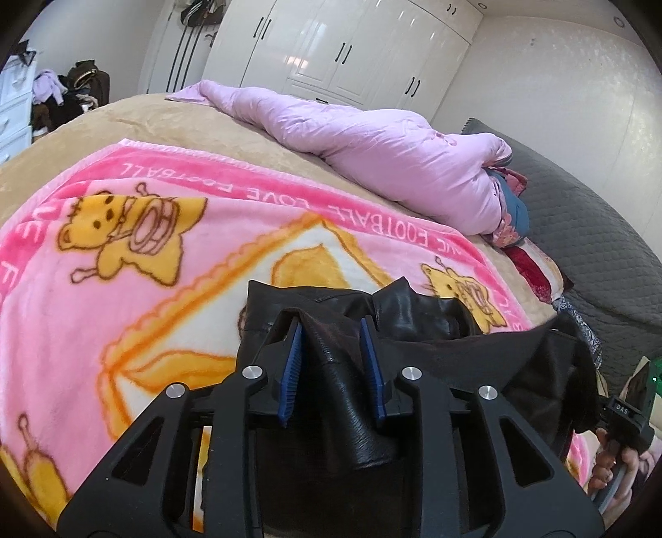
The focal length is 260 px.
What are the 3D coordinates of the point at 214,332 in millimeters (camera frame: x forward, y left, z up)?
(222, 112, -66)

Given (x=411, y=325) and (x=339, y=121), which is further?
(x=339, y=121)

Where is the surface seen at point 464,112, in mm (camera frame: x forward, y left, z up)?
(1932, -1319, 1492)

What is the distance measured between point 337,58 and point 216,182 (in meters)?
2.279

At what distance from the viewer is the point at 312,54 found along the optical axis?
5.751 ft

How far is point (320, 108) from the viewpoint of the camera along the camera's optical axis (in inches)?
31.71

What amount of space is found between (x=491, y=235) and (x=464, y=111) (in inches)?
71.16

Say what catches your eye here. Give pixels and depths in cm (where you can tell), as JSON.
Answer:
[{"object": "tan bedspread", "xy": [174, 124], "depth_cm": 63.7}, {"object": "black leather jacket", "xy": [356, 397], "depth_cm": 8.4}, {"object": "grey quilted headboard", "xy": [579, 232]}, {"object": "pink cartoon blanket", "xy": [137, 265], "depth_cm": 22.6}, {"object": "lilac quilt", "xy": [372, 153], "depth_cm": 68.6}]

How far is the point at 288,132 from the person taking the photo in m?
0.770

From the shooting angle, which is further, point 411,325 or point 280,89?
point 280,89

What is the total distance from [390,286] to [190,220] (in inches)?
11.46

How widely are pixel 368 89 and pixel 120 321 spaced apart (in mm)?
2666

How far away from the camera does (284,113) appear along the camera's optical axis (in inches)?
30.48

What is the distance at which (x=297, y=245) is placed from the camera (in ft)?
1.217

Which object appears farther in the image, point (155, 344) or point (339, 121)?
point (339, 121)

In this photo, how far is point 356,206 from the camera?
0.529 m

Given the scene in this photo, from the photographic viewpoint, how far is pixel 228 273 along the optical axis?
0.925ft

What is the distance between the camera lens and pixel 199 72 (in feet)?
6.360
